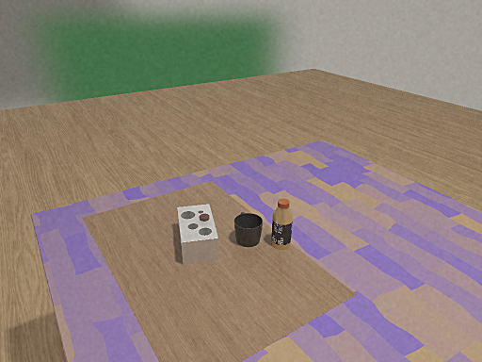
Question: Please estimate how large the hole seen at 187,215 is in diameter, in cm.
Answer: 3.9

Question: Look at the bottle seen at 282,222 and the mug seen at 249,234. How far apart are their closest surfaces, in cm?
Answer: 2.6

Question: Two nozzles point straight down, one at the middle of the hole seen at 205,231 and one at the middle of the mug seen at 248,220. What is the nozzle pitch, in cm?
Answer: 12.5

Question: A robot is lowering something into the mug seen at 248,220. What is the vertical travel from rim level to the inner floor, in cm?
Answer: 5.8

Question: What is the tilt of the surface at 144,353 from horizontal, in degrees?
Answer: 0

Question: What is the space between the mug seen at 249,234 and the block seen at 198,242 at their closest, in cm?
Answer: 5.3

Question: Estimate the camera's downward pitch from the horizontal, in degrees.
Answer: 27

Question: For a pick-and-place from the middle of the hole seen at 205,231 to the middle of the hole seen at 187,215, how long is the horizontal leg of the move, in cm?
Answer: 9.3

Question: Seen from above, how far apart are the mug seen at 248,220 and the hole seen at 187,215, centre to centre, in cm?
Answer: 16.4

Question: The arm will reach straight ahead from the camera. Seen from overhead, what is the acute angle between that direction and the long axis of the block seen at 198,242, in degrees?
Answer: 12

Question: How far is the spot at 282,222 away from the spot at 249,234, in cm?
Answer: 9.2

